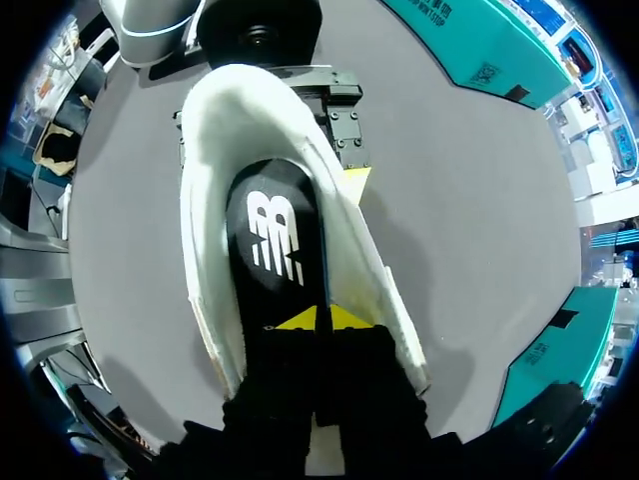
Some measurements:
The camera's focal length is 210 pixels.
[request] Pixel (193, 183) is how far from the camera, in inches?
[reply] 3.1
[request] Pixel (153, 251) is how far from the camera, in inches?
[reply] 6.0
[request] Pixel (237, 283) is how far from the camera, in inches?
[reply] 4.5
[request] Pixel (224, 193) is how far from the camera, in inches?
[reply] 4.3
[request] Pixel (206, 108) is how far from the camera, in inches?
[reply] 2.4
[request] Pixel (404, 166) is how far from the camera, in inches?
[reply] 6.9
